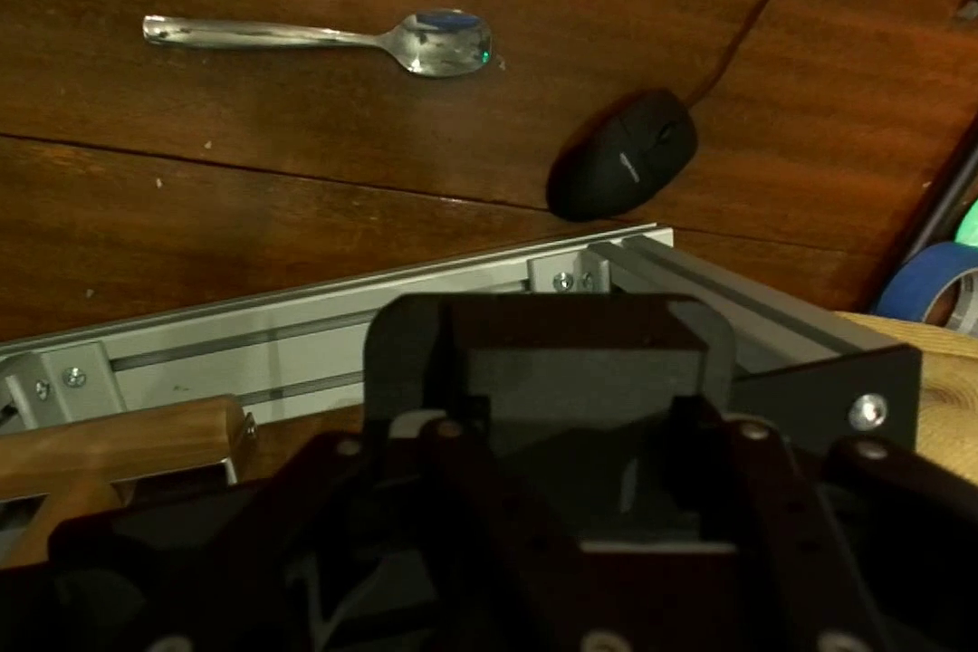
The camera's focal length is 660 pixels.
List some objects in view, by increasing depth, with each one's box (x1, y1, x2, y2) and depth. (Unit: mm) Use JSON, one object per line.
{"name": "silver metal spoon", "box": [143, 10, 492, 78], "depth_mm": 409}
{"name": "black computer mouse", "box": [547, 89, 697, 221], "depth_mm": 432}

